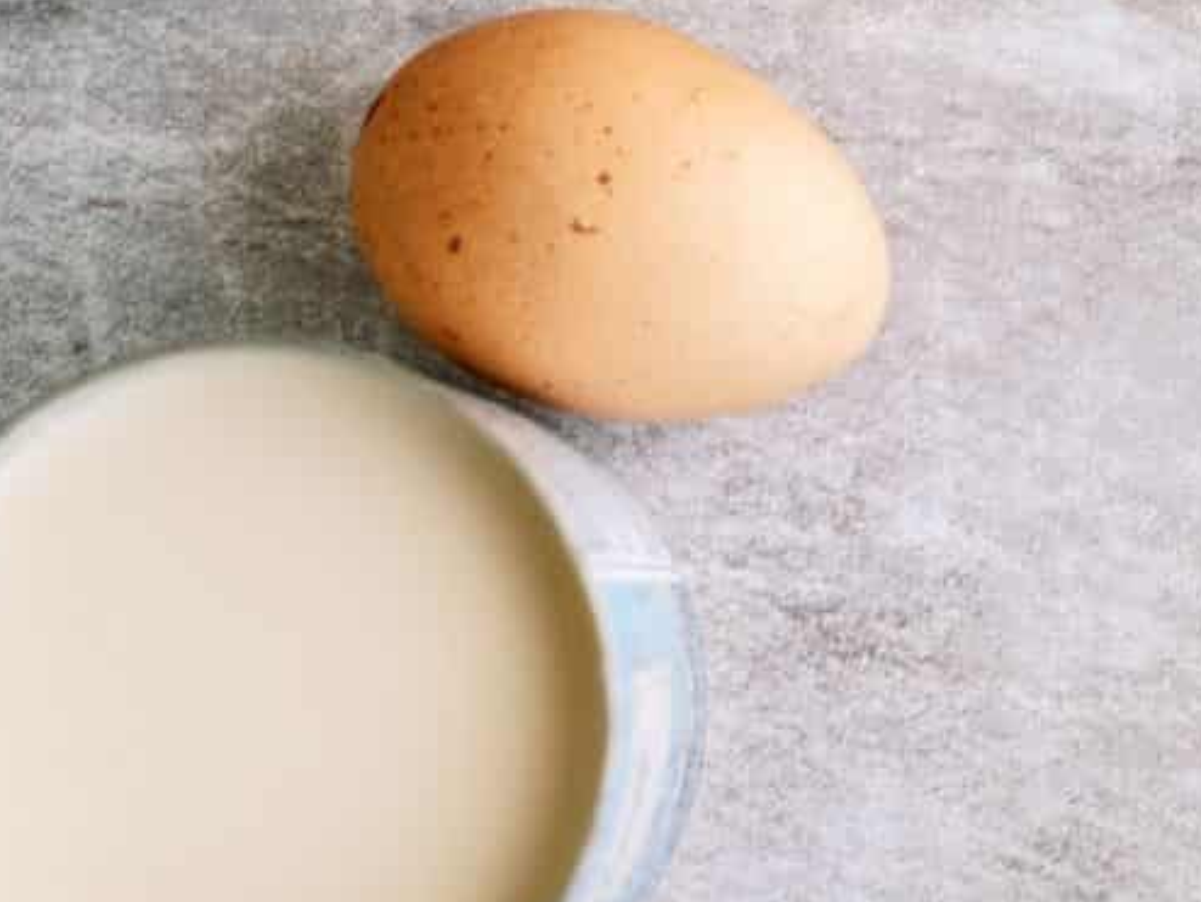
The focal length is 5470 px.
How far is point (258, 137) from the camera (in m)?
0.625
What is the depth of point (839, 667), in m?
0.621
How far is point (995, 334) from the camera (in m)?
0.624
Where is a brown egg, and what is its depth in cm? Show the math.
Location: (616, 220)
Opposite edges: (358, 132), (883, 307)
Apparent span = sqrt((883 - 358)^2 + (307 - 132)^2) = 553 px
Actual span: about 5.9 cm
Depth = focal length * actual span / apparent span = 5470 * 5.9 / 553 = 58.4 cm
